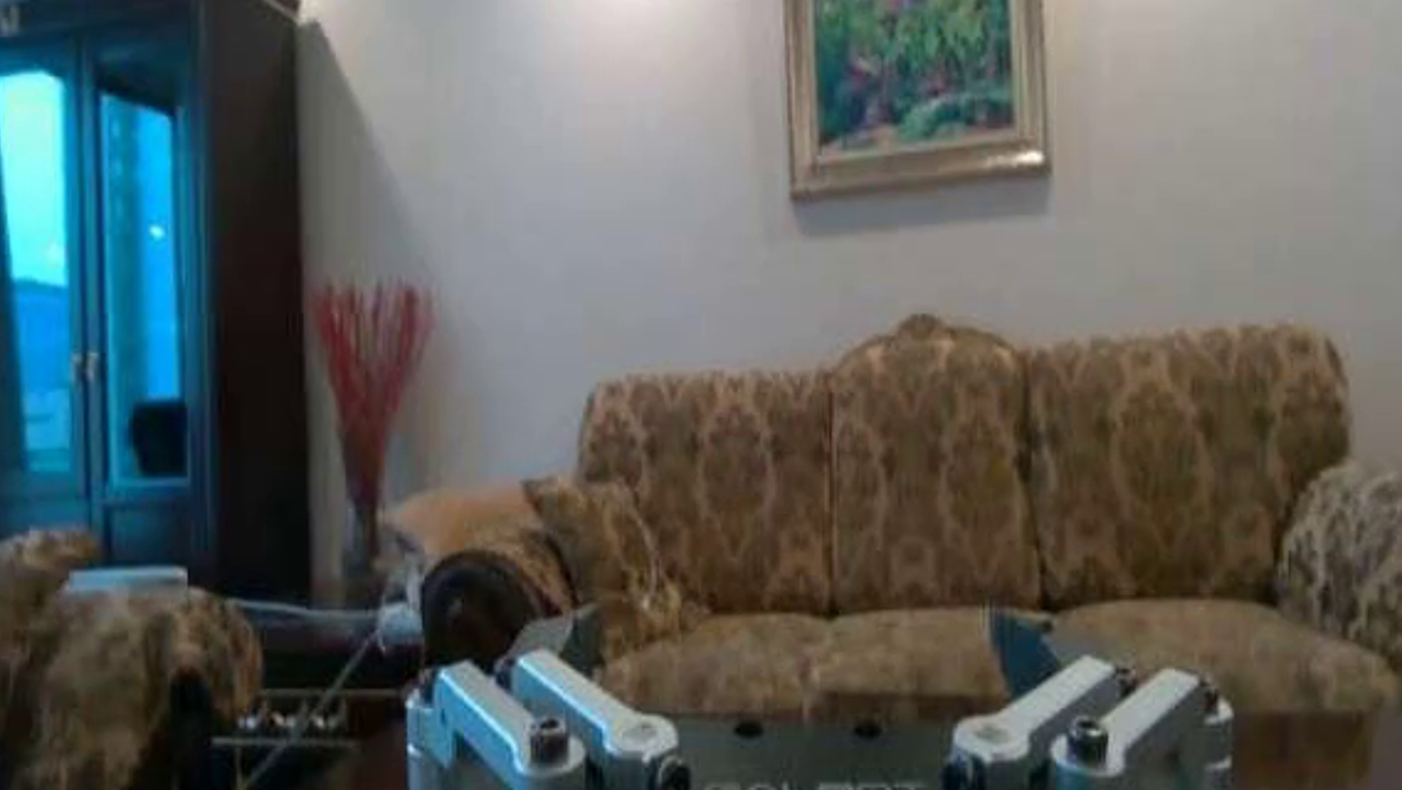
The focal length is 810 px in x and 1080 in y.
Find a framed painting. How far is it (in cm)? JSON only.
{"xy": [914, 6], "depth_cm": 245.9}
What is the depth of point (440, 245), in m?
2.774
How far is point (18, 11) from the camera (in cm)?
266.3
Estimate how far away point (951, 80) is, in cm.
244.0
